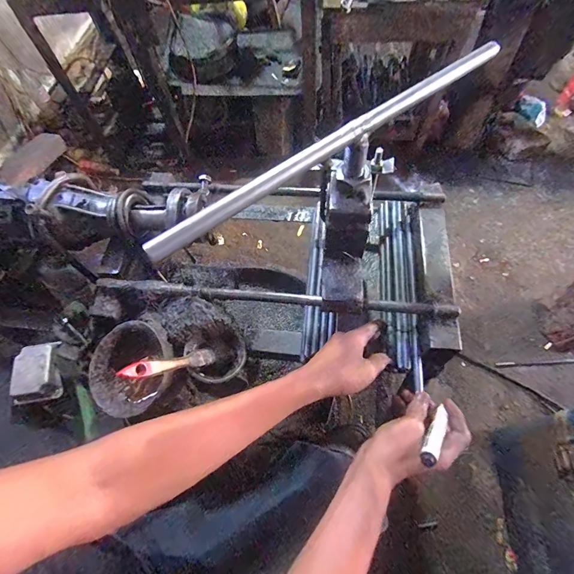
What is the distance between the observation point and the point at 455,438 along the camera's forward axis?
399mm

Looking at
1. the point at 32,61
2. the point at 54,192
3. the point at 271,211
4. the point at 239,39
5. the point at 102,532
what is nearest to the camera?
the point at 102,532

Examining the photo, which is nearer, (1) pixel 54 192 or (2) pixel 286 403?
(2) pixel 286 403

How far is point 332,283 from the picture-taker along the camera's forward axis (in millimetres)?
459

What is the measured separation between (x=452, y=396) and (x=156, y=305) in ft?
3.23

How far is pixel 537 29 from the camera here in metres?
1.15

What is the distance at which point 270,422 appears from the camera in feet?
1.23

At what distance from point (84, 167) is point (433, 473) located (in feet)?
6.40

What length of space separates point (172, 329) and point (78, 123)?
5.857 feet

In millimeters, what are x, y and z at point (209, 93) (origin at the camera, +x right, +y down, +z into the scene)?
(-311, -775, 1343)

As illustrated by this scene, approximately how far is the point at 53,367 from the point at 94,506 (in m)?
0.30

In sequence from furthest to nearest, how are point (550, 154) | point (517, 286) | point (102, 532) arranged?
1. point (550, 154)
2. point (517, 286)
3. point (102, 532)

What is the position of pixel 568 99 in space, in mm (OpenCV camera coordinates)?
(1383, -922, 1644)

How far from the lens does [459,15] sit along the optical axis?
106.4 centimetres

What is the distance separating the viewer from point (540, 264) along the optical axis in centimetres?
130.1

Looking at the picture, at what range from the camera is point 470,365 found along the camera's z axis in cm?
111.9

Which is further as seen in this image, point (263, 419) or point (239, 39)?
point (239, 39)

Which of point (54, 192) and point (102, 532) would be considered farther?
point (54, 192)

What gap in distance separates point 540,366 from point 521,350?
0.225 feet

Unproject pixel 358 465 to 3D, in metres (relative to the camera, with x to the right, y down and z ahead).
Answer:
(0.082, 0.205, 0.386)

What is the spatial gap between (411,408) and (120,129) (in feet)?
6.17

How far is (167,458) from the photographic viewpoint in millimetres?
326

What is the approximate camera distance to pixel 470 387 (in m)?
1.08
